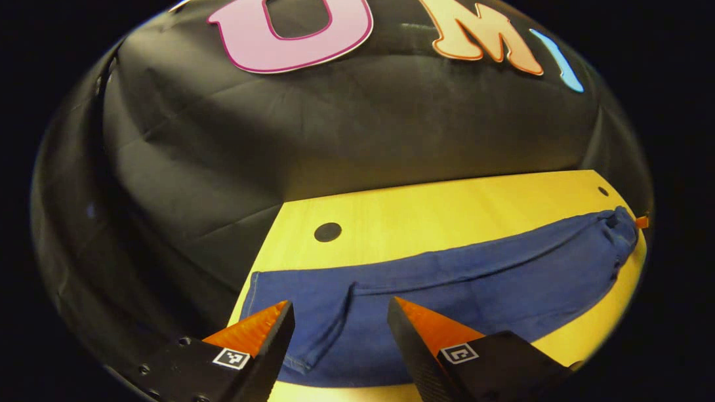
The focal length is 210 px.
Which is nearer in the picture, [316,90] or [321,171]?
[316,90]

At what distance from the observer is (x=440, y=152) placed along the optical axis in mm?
296

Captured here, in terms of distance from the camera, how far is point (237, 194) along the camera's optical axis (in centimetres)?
32.1

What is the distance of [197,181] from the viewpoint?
0.291m

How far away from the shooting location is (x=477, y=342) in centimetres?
6.3

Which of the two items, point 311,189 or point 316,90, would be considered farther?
point 311,189

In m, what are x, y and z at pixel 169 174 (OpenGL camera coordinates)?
(-0.344, 0.068, -0.270)

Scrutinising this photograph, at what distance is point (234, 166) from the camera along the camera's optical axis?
29.0cm

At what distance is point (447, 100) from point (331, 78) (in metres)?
0.156

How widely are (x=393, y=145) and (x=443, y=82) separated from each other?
0.432 ft

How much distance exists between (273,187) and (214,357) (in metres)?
0.311

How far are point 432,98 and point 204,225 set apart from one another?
1.539 feet

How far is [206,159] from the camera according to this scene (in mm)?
274

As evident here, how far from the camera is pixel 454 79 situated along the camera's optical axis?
219 mm

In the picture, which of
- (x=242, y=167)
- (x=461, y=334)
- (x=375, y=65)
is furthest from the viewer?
(x=242, y=167)

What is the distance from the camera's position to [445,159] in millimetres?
304

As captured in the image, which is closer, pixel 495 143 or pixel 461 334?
pixel 461 334

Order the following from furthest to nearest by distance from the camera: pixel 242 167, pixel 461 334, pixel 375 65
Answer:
pixel 242 167 > pixel 375 65 > pixel 461 334

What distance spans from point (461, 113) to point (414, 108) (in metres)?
0.074

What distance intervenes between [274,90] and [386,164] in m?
0.202

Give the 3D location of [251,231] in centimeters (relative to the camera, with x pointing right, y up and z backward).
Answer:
(-21.2, -6.8, -37.8)

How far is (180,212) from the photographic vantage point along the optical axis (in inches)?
12.29

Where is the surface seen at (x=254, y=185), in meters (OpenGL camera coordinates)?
(-0.170, 0.031, -0.319)
